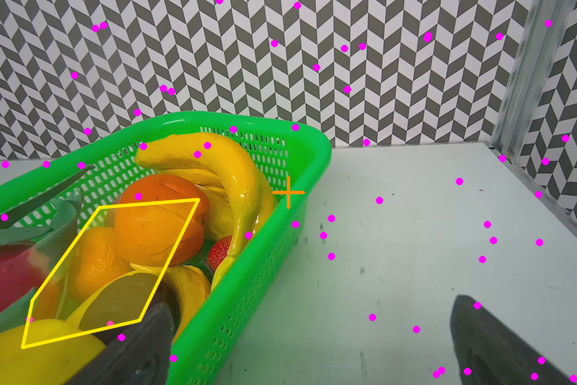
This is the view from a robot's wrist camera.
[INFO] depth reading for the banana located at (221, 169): 24 cm
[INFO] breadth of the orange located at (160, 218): 7 cm
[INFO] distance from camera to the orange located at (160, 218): 21 cm
